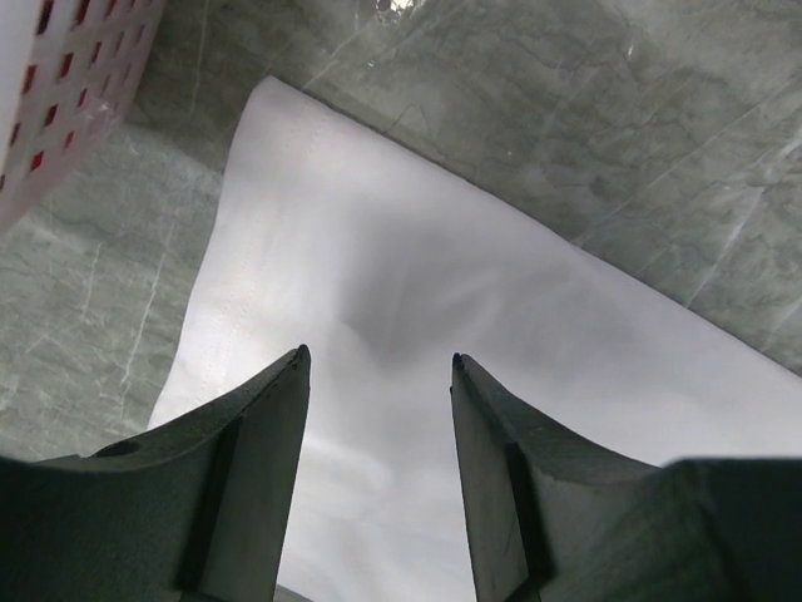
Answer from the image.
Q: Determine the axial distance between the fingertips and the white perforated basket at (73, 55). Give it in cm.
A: Roughly 1.1 cm
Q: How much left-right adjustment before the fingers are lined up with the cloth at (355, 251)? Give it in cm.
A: Left: 1.0 cm
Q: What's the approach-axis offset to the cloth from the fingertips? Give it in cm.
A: Roughly 4.0 cm
